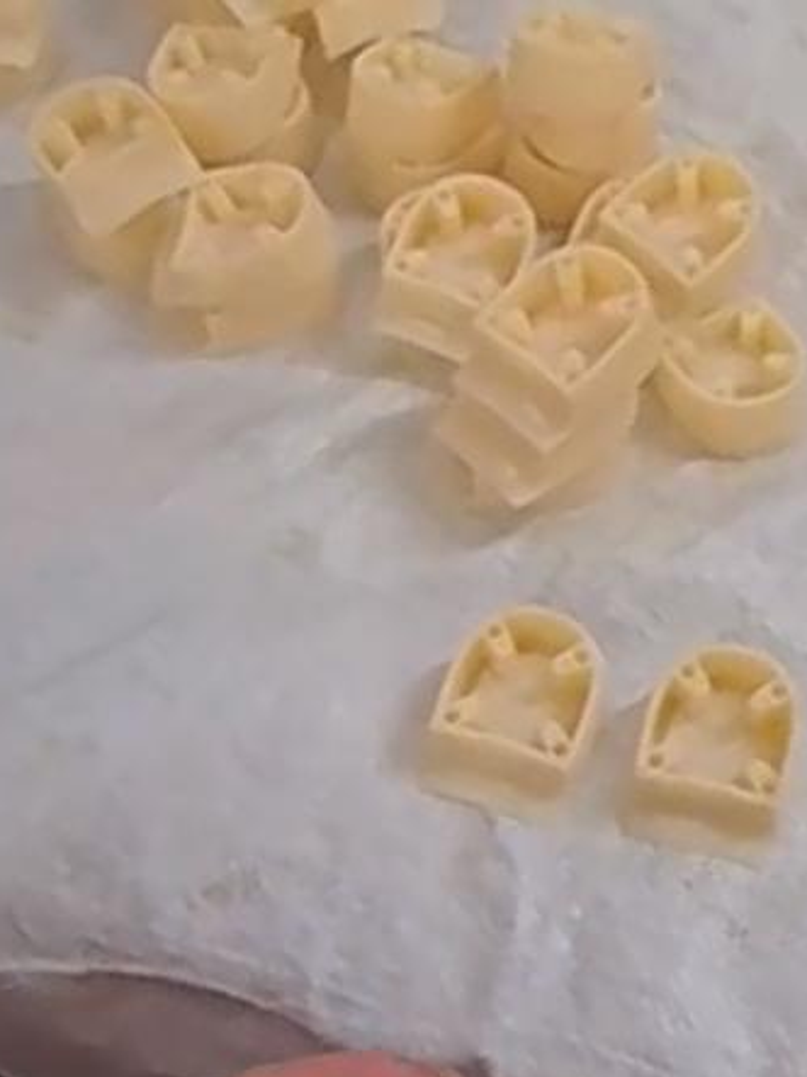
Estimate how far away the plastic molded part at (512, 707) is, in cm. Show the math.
Opposite edges: (510, 609), (510, 808)
Real span: about 6.0 cm
Span in the image = 808 - 609 = 199 px
Focal length: about 1600 px
Distance = focal length * real span / span in the image = 1600 * 6.0 / 199 = 48.2 cm
